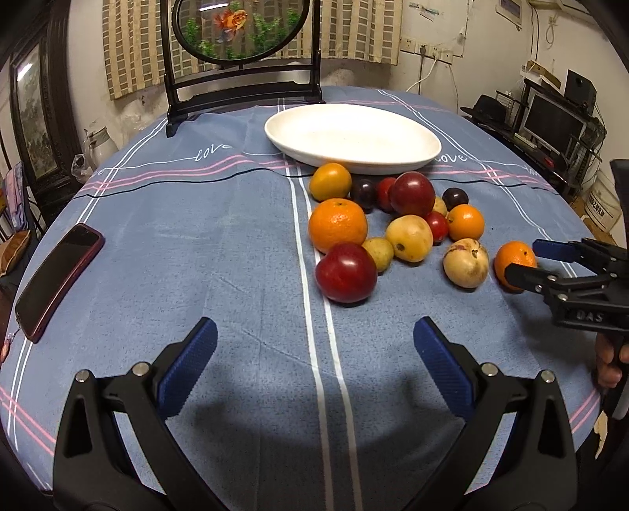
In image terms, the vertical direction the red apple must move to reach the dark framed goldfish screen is up.
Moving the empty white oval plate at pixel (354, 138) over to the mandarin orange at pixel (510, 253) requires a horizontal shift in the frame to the right.
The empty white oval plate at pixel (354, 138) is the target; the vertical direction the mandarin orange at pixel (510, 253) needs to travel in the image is up.
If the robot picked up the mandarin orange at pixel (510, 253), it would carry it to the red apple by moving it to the left in the frame.
